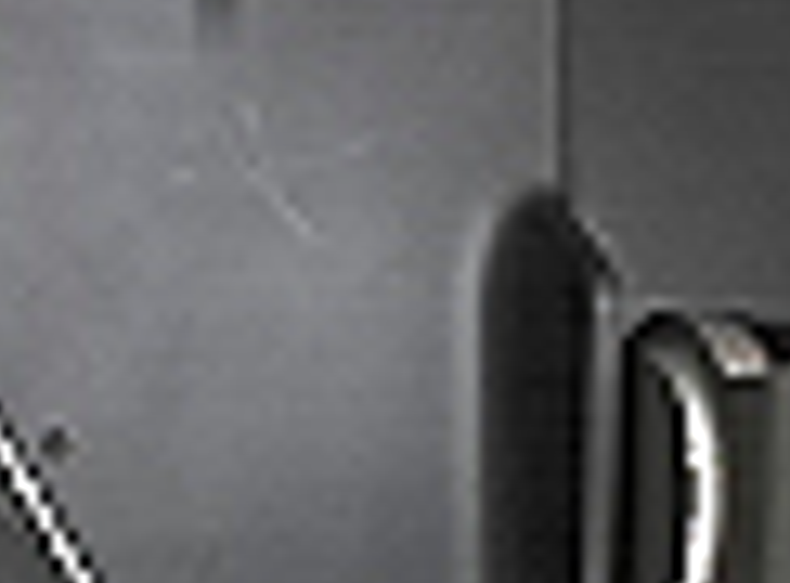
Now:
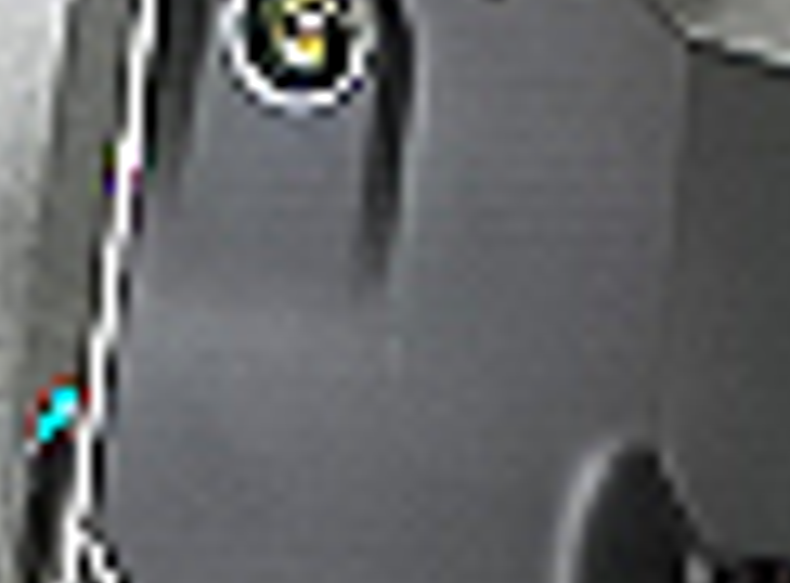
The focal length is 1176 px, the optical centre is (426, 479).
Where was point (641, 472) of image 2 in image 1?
[544, 214]
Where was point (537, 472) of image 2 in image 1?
[429, 226]
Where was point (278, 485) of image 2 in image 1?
[132, 254]
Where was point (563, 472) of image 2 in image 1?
[456, 228]
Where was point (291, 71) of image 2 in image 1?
out of view
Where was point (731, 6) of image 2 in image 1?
out of view
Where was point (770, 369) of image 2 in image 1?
[707, 130]
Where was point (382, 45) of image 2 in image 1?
out of view
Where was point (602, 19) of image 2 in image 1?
out of view
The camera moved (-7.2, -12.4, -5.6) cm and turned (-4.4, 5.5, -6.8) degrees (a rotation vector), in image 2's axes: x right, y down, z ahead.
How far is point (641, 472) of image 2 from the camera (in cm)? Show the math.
In image 1: (544, 214)
Lens distortion: small
Without the rotation = (544, 214) rotated by (4.4, -5.5, 6.8) degrees = (468, 129)
Parallax in y = 129 - 472 = -343 px
Pixels from centre = 129 - 479 = -350 px
Depth = (focal length * move down - pixels from centre * move ahead) / parallax = (1176 * (-12.4) - (-350) * (-5.6)) / (-343) = (-14582.4 - 1960) / (-343) = -16542.4 / (-343) = 48.2 cm
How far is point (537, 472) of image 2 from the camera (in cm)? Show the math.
In image 1: (429, 226)
Lens distortion: small
Without the rotation = (429, 226) rotated by (4.4, -5.5, 6.8) degrees = (351, 124)
Parallax in y = 124 - 472 = -348 px
Pixels from centre = 124 - 479 = -355 px
Depth = (focal length * move down - pixels from centre * move ahead) / parallax = (1176 * (-12.4) - (-355) * (-5.6)) / (-348) = (-14582.4 - 1988) / (-348) = -16570.4 / (-348) = 47.6 cm
